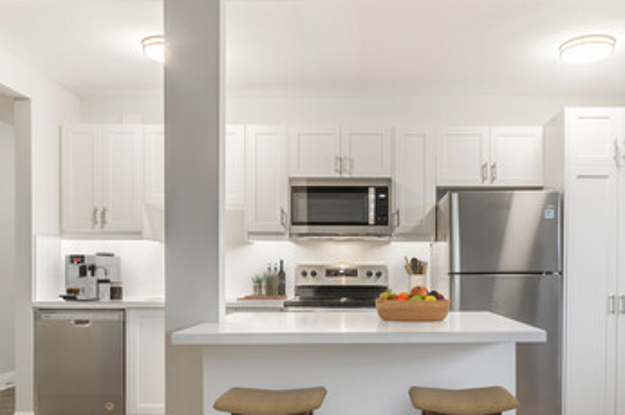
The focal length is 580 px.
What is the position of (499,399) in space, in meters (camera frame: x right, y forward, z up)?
(0.69, 2.02, -0.70)

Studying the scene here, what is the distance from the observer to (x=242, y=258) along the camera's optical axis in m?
5.11

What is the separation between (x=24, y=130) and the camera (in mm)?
4711

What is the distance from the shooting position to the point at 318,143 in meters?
4.83

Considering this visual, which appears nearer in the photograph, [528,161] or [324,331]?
[324,331]

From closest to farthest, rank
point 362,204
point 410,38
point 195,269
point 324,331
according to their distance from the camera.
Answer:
1. point 324,331
2. point 195,269
3. point 410,38
4. point 362,204

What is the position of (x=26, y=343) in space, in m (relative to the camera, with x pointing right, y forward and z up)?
(-2.11, 4.49, -1.03)

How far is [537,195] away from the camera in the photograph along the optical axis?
4.14m

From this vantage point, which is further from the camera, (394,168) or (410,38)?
(394,168)

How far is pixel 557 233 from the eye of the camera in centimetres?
409

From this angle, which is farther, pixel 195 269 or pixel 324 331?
pixel 195 269

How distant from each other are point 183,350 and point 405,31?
2417 mm

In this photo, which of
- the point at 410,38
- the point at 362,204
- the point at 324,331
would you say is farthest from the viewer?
the point at 362,204

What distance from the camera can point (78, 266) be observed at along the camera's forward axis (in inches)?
191

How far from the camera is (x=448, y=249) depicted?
4.15 metres

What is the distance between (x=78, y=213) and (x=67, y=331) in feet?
3.31

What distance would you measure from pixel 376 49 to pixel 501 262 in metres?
1.73

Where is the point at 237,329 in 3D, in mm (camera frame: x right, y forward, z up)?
(-301, 2386, -502)

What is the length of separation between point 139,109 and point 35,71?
86 cm

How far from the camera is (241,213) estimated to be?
5058 millimetres

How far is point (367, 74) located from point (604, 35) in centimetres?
174

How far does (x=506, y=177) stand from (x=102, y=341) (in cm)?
336

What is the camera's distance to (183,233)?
8.89ft
